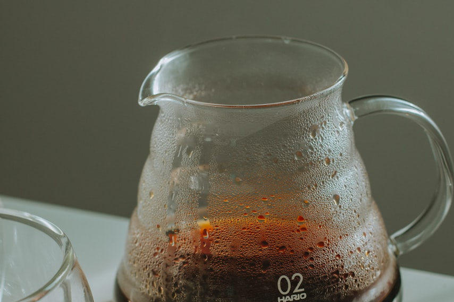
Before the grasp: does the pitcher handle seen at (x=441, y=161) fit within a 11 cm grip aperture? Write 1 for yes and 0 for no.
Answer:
1
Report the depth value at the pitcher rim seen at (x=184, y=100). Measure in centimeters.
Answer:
39.4 cm
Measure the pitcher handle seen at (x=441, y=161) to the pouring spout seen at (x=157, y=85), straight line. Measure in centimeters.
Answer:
12.8 cm
